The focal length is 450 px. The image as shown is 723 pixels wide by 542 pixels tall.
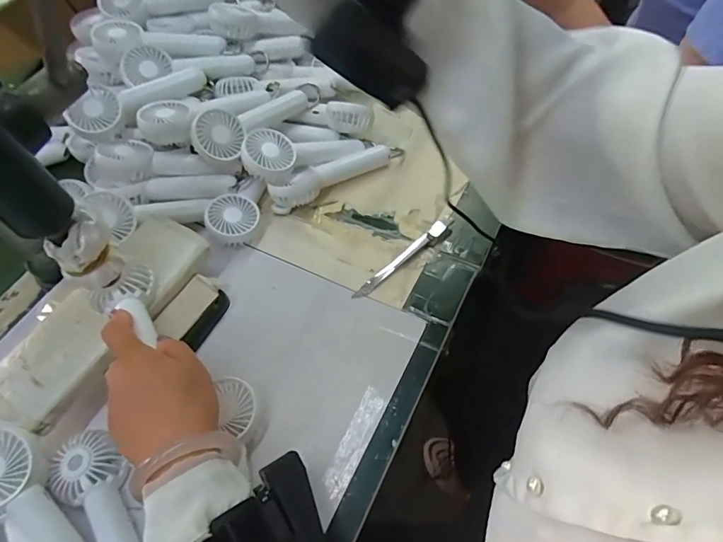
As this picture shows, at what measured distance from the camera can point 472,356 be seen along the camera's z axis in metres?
0.704

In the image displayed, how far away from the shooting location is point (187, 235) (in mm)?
452

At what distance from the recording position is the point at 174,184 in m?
0.511

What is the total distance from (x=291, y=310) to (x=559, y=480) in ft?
0.981

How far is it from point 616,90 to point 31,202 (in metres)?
0.381

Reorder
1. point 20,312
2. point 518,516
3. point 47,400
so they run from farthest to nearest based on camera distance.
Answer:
point 20,312 > point 47,400 > point 518,516

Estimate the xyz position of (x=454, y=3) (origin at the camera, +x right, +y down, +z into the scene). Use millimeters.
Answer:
(51, -146, 249)

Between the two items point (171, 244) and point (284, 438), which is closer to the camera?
point (284, 438)

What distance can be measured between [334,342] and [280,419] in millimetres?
87

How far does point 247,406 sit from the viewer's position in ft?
1.244

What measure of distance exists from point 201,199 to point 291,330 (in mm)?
185

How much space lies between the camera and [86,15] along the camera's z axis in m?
0.576

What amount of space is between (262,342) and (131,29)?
405mm

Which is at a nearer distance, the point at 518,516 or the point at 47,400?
the point at 518,516

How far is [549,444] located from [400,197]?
0.333 meters

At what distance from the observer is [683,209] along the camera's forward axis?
257 mm

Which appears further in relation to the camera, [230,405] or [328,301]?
[328,301]

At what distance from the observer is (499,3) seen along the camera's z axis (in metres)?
0.241

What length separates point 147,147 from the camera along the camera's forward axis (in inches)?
20.08

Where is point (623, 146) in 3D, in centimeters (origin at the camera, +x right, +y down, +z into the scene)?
(15.9, -7.5, 27.6)

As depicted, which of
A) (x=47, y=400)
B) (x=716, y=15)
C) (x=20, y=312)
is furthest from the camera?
(x=20, y=312)

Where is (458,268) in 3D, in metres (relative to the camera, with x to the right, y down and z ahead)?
(0.100, -0.003, 0.473)

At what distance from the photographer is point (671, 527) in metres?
0.173
